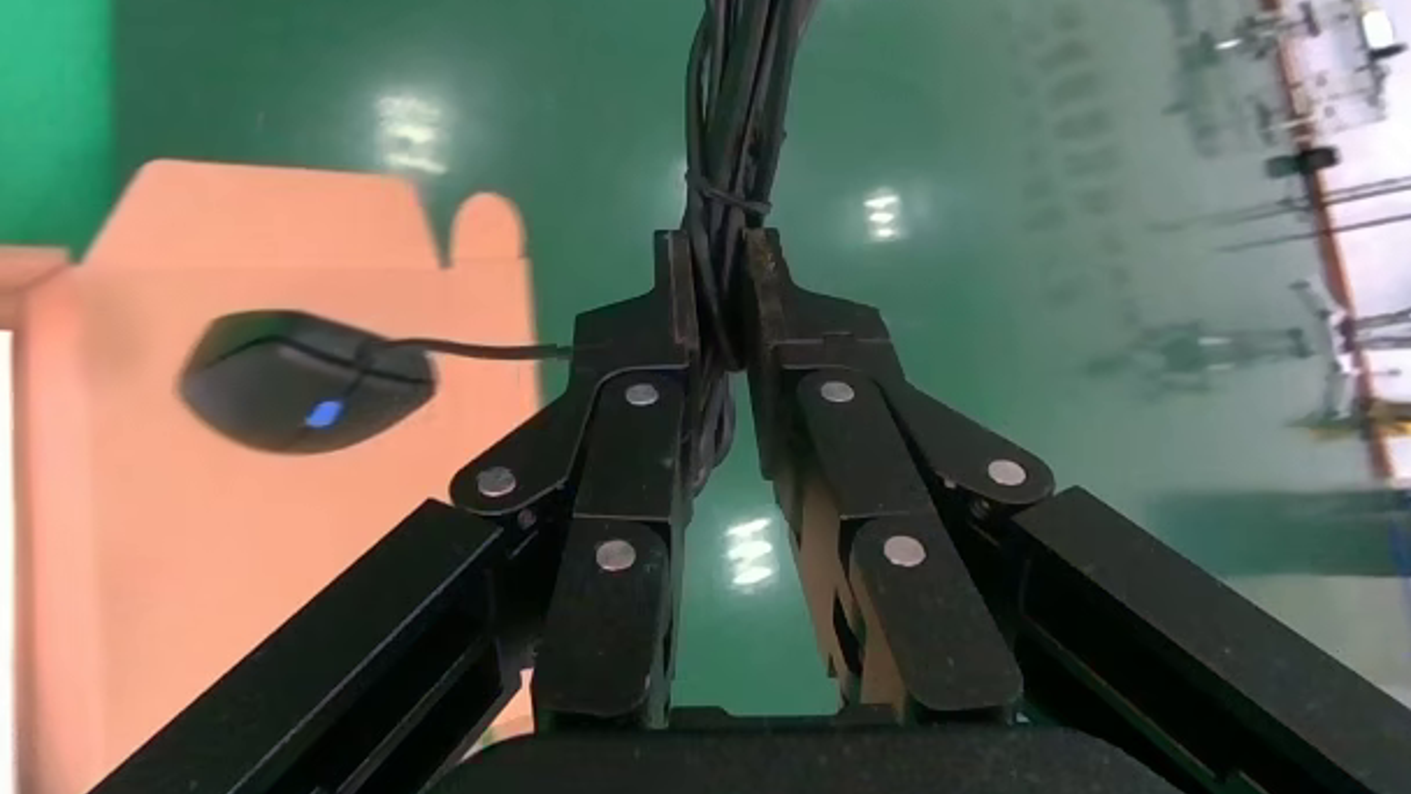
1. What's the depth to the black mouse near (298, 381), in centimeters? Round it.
43 centimeters
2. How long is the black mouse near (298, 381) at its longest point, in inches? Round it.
4 inches
